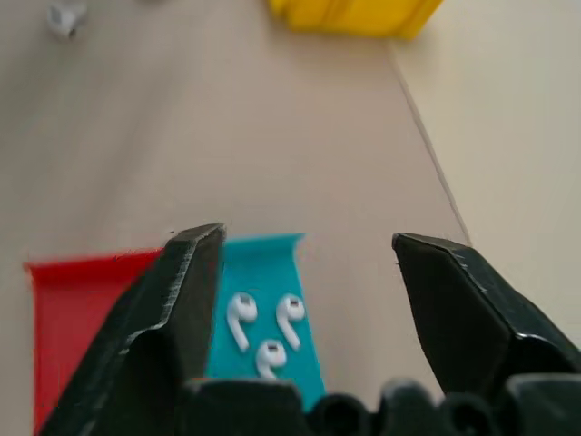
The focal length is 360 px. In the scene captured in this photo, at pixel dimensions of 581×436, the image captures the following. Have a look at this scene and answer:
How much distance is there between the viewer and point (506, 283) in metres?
0.067

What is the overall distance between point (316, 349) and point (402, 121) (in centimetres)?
20.8

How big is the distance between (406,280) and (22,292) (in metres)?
0.182

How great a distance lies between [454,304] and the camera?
0.071m

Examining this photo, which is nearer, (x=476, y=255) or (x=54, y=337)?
(x=476, y=255)

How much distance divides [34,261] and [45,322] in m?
0.033

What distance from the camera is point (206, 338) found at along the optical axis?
0.076m

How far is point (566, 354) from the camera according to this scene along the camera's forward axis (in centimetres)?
5.6

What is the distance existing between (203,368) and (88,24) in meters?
0.267

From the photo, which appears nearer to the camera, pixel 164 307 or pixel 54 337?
pixel 164 307

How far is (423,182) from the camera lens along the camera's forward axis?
0.954ft

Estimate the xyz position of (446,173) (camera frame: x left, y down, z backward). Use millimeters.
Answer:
(-135, -36, -303)

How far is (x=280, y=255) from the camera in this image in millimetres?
217

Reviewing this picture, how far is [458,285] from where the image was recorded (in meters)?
0.070

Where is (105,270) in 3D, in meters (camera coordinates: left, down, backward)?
(0.090, 0.028, -0.177)

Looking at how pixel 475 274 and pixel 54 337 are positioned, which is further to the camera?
pixel 54 337

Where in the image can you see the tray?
(73,300)

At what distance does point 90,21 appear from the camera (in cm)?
24.8
